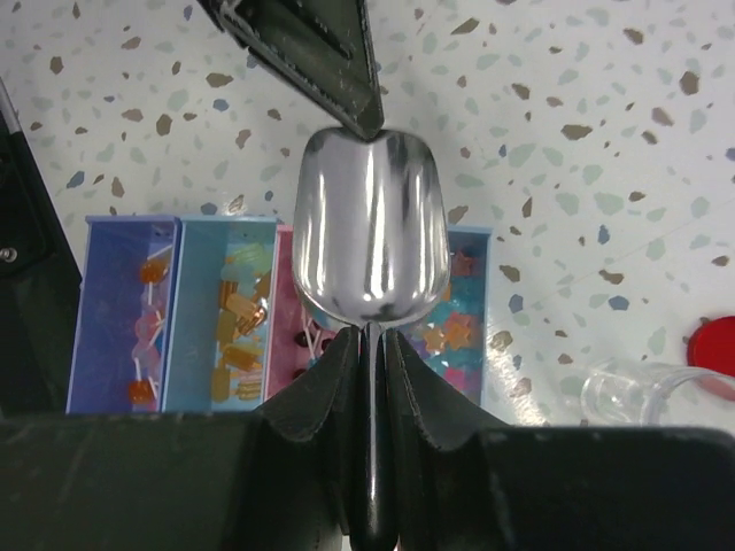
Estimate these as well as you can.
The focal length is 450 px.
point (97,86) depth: 0.434 m
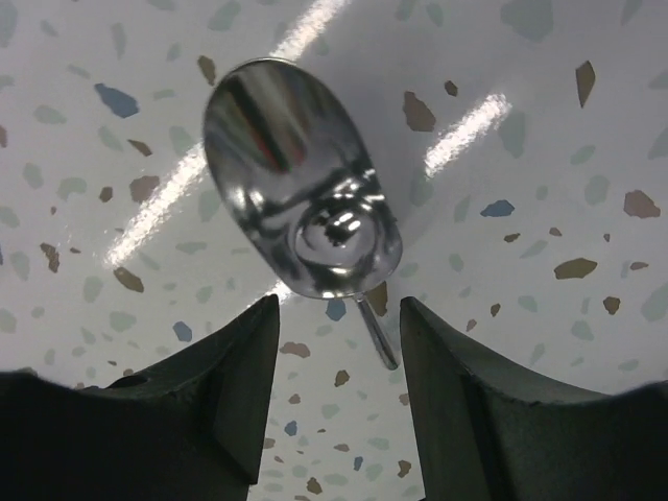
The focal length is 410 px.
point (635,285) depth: 0.219 m
